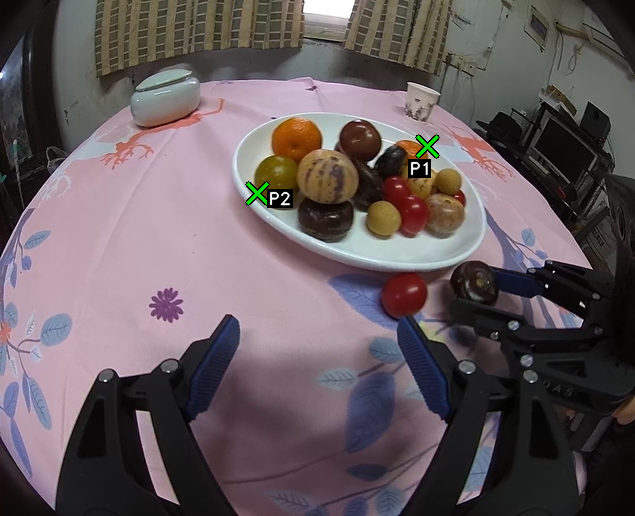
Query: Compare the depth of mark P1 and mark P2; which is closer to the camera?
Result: Mark P2
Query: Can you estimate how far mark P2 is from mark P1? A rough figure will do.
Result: 24 cm
